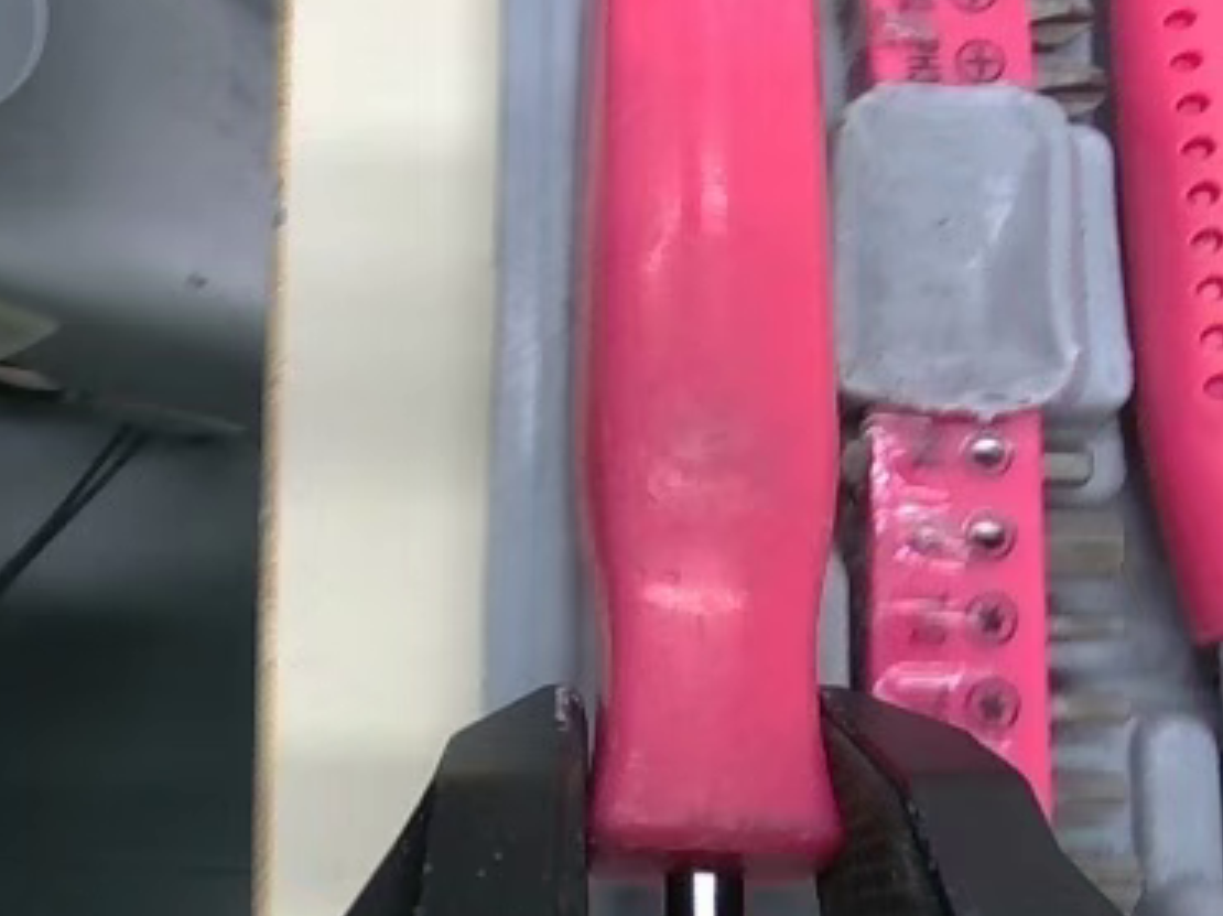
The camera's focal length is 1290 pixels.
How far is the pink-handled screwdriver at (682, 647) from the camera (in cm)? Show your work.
Actual size ≈ 1.5 cm
Opposite edges: (610, 650), (815, 644)
Size in the image = √((815 - 610)² + (650 - 644)²) = 205 px
Distance from the camera = focal length · actual size / size in the image = 1290 · 1.5 / 205 = 9.4 cm
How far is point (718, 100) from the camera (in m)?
0.106
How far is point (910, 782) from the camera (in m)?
0.079
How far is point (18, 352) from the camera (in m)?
0.254
